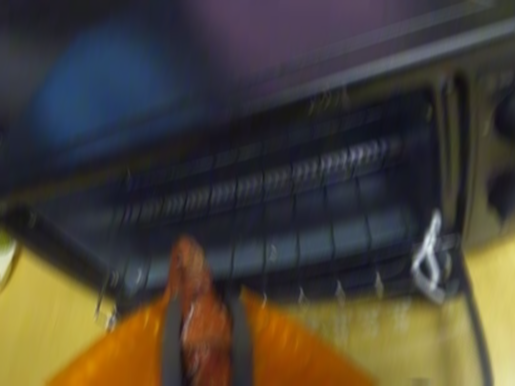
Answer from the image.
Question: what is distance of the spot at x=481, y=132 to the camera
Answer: about 15.1 cm

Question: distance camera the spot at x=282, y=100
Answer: about 14.5 cm

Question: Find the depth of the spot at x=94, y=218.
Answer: about 28.3 cm

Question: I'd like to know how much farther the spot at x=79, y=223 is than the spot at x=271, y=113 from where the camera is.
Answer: about 11.9 cm

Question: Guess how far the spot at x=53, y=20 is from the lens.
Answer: about 58.8 cm

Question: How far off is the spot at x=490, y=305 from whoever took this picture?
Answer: about 22.0 cm

